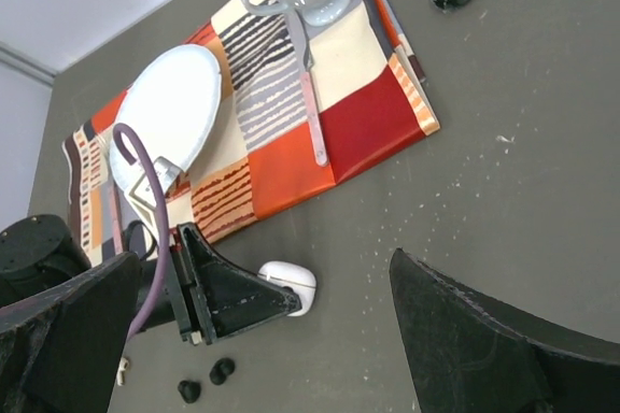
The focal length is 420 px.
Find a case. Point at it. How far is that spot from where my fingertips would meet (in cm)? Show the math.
Where the fingertips would meet: at (264, 261), depth ≈ 14.9 cm
Case: at (290, 285), depth ≈ 38.0 cm
Forward = object depth - fingertip depth = 38.0 - 14.9 = 23.1 cm
Right of the fingertips ≈ 1.7 cm
Down from the fingertips ≈ 5.3 cm
Straight-line distance = √(forward² + right² + down²) = √(23.1² + 1.7² + 5.3²) = 23.8 cm
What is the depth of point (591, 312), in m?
0.270
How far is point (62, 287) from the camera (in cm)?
10.8
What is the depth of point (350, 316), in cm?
36.3
